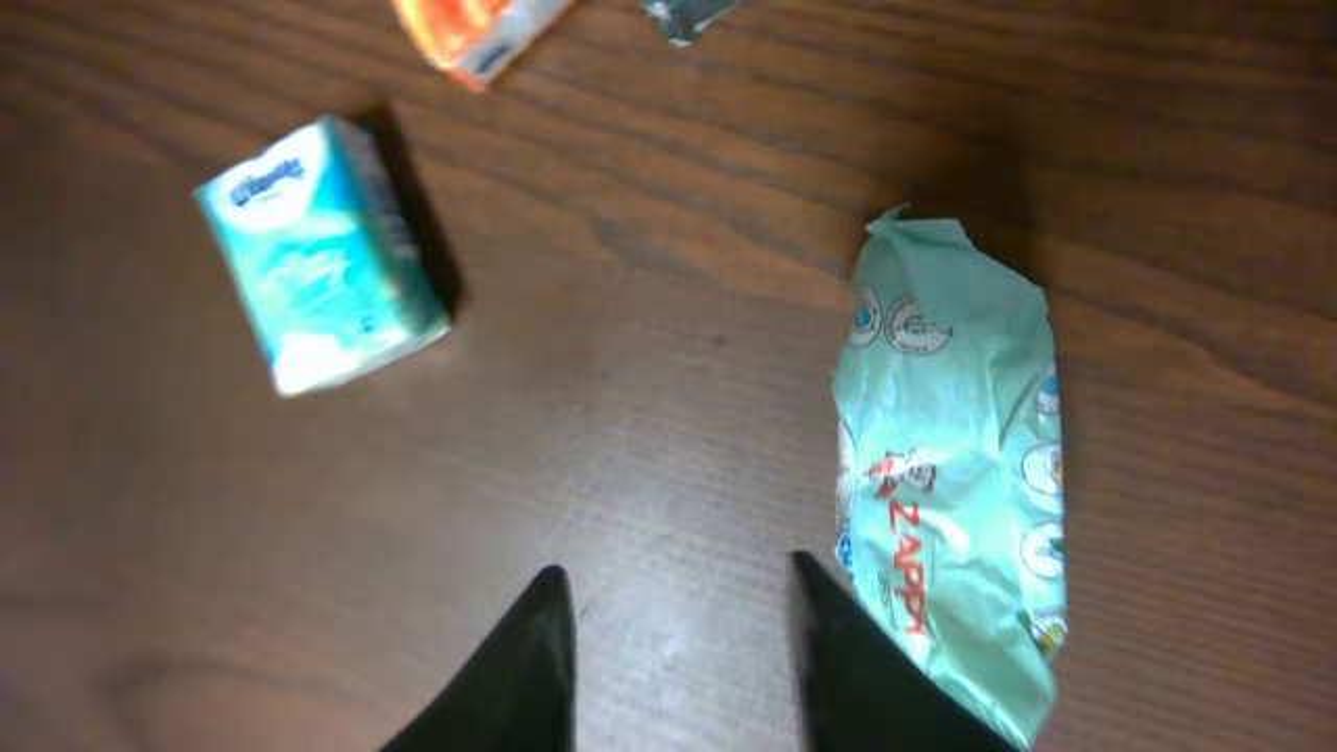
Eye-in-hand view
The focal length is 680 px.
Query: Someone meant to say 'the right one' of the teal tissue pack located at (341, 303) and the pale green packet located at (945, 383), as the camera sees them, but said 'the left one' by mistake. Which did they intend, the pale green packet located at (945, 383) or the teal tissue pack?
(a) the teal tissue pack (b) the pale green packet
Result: (b) the pale green packet
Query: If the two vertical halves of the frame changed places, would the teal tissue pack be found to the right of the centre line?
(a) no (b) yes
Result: (b) yes
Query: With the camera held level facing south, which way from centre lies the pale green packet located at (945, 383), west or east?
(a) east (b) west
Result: (b) west
